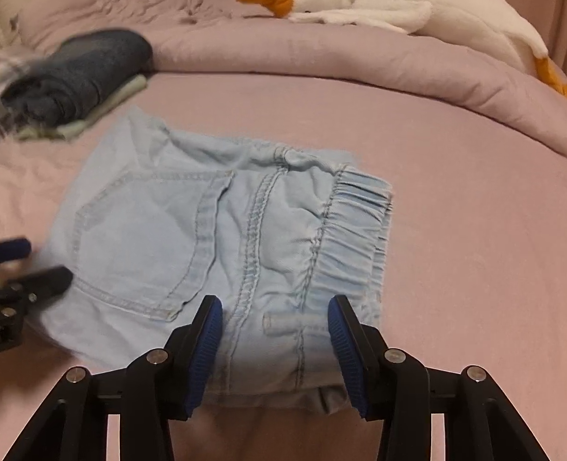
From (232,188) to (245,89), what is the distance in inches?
9.74

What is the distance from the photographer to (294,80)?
0.356 meters

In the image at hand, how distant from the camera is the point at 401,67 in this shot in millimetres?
311

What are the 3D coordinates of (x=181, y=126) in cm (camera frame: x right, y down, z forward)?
(-11.1, -11.3, 28.4)

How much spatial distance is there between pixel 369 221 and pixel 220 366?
0.094m

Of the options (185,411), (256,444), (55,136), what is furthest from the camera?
(55,136)

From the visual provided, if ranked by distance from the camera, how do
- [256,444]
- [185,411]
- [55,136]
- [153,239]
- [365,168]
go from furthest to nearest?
[55,136]
[365,168]
[153,239]
[256,444]
[185,411]

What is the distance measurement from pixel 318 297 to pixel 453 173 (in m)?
0.192

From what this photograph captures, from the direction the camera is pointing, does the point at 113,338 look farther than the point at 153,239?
No

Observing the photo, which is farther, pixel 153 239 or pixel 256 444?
pixel 153 239

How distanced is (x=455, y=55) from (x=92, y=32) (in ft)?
1.986

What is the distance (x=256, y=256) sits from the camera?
13.1 cm

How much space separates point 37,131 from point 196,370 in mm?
426

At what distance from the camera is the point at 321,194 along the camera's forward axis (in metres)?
0.139

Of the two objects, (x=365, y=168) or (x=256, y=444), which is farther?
(x=365, y=168)

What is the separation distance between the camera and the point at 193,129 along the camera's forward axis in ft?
0.906

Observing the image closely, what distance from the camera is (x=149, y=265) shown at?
13.5 centimetres

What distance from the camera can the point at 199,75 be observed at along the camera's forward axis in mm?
381

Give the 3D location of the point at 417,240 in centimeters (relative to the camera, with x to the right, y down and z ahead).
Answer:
(9.0, 0.7, 17.8)

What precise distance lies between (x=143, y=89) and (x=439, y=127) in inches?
16.22

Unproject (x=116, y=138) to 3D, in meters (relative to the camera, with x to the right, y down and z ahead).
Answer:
(-0.124, -0.068, 0.179)

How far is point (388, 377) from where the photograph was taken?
0.070 meters

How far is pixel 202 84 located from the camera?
0.357m
